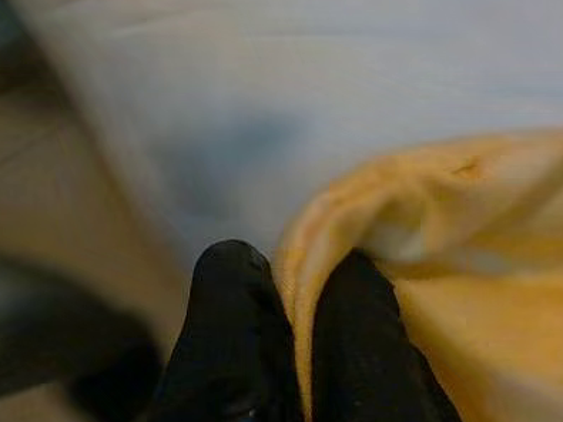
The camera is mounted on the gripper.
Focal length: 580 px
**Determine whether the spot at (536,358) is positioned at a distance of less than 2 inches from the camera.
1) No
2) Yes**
1

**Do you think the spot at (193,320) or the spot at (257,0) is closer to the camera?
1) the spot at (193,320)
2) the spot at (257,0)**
1

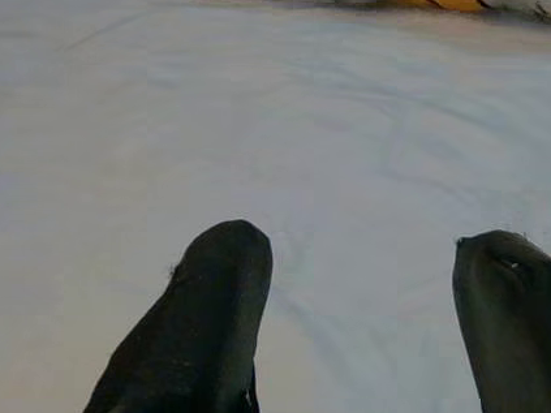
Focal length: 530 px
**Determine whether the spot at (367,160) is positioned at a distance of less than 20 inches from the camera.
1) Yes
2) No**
1

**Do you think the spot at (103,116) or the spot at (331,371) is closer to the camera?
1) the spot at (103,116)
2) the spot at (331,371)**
2

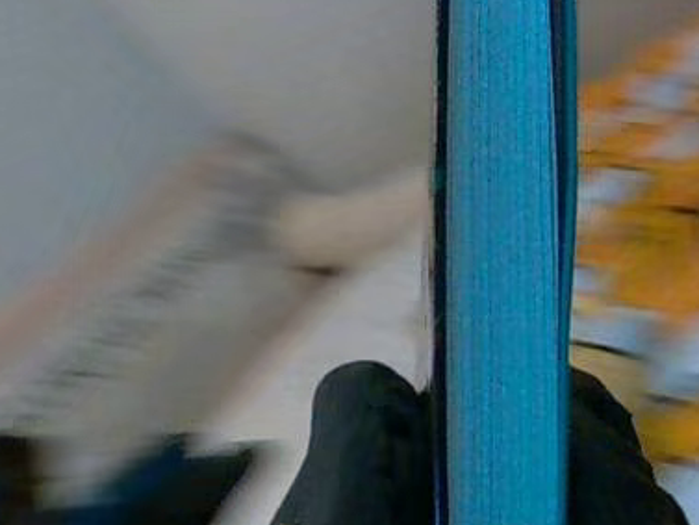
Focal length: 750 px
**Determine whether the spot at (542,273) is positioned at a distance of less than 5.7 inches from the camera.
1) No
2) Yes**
2

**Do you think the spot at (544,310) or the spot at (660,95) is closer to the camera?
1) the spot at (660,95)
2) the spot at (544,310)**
2

